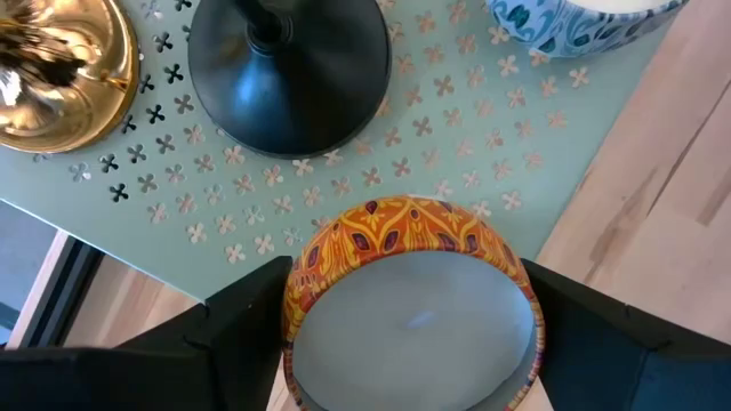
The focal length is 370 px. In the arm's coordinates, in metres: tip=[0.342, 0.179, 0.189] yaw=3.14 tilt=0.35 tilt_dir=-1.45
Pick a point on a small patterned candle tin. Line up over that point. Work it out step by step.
Small patterned candle tin: pixel (415, 331)
Going straight down, the gripper lands at: (403, 273)
Error right in the picture ≈ 0.002 m
Error up in the picture ≈ -0.009 m
Picture right, in the arm's axes = (cos(yaw), sin(yaw)) = (cos(3.14), sin(3.14)) = (-1.000, 0.002)
Picture up, in the arm's axes = (-sin(yaw), cos(yaw)) = (-0.002, -1.000)
Move = error right × picture right + error up × picture up = 0.002 × (-1.000, 0.002) + (-0.009) × (-0.002, -1.000) = (-0.002, 0.009) m
New position = tip + move = (0.342, 0.179) + (-0.002, 0.009) = (0.340, 0.188) m
Distance to move = √((-0.002)² + 0.009²) = 0.009 m
Lined up to begin with (within 0.02 m)? 0.009 < 0.02, so yes
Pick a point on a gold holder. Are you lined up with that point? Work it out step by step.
Gold holder: pixel (57, 119)
Going straight down, the gripper lands at: (403, 273)
Error right in the picture ≈ -0.119 m
Error up in the picture ≈ 0.052 m
Picture right, in the arm's axes = (cos(yaw), sin(yaw)) = (cos(3.14), sin(3.14)) = (-1.000, 0.002)
Picture up, in the arm's axes = (-sin(yaw), cos(yaw)) = (-0.002, -1.000)
Move = error right × picture right + error up × picture up = -0.119 × (-1.000, 0.002) + 0.052 × (-0.002, -1.000) = (0.119, -0.052) m
New position = tip + move = (0.342, 0.179) + (0.119, -0.052) = (0.461, 0.127) m
Distance to move = √(0.119² + (-0.052)²) = 0.130 m
Lined up (within 0.02 m)? 0.130 ≥ 0.02, so no
